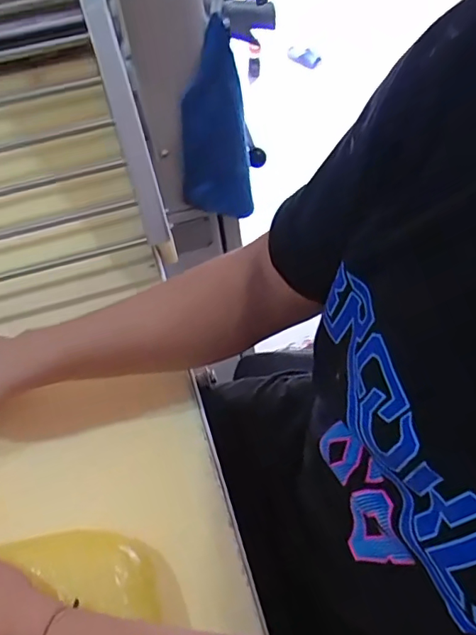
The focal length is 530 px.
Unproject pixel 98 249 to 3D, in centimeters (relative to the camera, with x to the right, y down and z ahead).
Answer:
(-16.3, -8.0, 62.0)

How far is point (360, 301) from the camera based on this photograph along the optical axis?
311mm

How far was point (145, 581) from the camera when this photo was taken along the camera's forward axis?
44.1 cm

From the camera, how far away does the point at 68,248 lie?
61.4cm

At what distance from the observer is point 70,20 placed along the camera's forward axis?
0.770 meters

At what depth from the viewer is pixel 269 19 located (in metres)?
0.865

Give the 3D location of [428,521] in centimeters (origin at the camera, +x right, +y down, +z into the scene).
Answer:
(9.3, 10.0, 25.3)

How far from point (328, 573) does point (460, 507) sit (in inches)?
18.21

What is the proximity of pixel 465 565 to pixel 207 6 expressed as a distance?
2.175 feet

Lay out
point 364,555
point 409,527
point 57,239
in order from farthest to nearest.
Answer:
point 57,239 > point 364,555 > point 409,527

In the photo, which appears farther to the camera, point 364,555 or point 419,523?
point 364,555

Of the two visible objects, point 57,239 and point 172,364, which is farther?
point 57,239

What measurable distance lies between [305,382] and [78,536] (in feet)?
0.994

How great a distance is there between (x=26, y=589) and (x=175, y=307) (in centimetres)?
24.8

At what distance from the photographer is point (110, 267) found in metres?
0.601

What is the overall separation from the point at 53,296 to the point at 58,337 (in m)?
0.133

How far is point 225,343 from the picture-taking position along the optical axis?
47.8 cm

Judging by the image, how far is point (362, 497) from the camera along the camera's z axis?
31.3 centimetres

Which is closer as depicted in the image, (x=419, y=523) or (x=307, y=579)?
(x=419, y=523)

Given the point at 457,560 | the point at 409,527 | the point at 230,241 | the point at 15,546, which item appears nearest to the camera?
the point at 457,560

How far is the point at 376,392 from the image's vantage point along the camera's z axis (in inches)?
11.23

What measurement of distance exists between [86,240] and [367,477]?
0.432 metres

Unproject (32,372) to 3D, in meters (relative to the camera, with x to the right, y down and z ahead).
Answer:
(-0.175, 0.047, 0.444)
